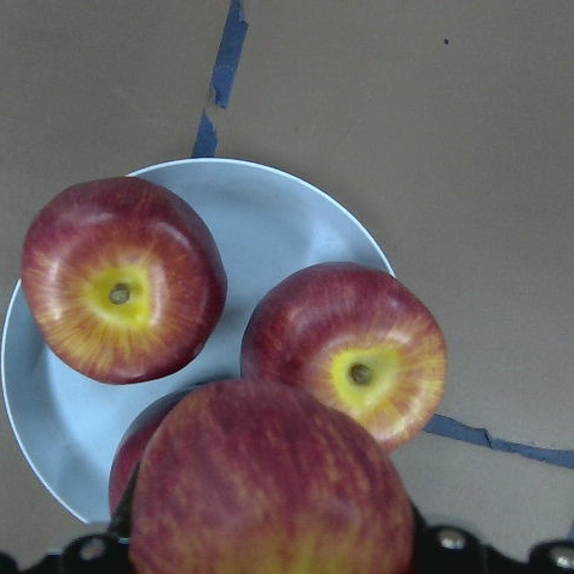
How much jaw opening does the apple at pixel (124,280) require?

roughly 7.0 cm

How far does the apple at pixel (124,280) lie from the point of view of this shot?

roughly 19.4 cm

